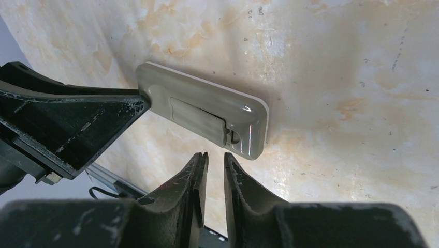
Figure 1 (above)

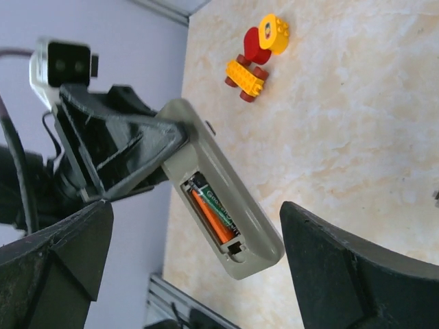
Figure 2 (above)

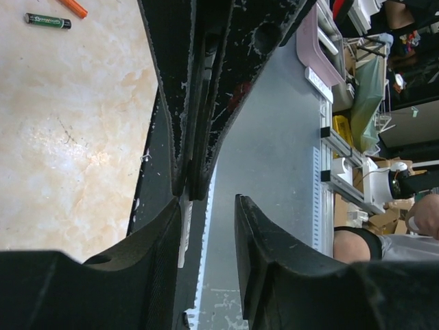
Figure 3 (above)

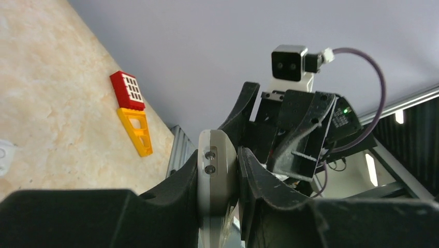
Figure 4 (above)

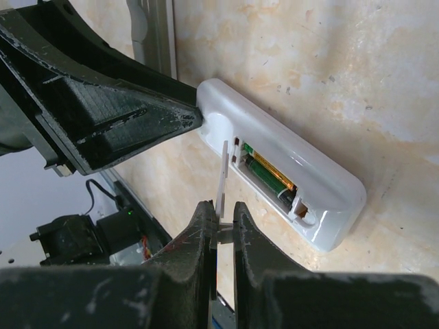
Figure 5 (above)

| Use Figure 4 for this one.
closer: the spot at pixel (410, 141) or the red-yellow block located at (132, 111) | red-yellow block located at (132, 111) |
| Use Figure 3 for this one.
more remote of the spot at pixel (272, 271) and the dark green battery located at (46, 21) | dark green battery located at (46, 21) |
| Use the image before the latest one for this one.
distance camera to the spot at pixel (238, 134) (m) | 0.273 |
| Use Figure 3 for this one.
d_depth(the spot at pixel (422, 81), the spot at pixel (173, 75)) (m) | 4.394 |
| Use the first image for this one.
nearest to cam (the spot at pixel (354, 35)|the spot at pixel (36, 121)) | spot at pixel (354, 35) |
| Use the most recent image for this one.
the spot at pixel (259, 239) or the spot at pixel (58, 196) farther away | spot at pixel (58, 196) |
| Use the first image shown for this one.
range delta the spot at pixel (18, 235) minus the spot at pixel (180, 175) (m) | -0.071 |
